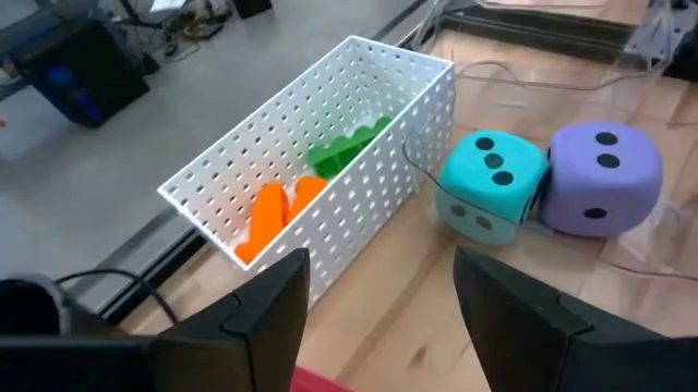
**Question:** Seen from the wrist camera, if the gripper carried a box over to the teal die near (495,167), which way would the gripper move, left or right?
**Answer:** Right.

**Question:** In the camera's view, would moving the gripper a little to the right bring it sideways nearer to the teal die near (495,167)?
**Answer:** Yes.

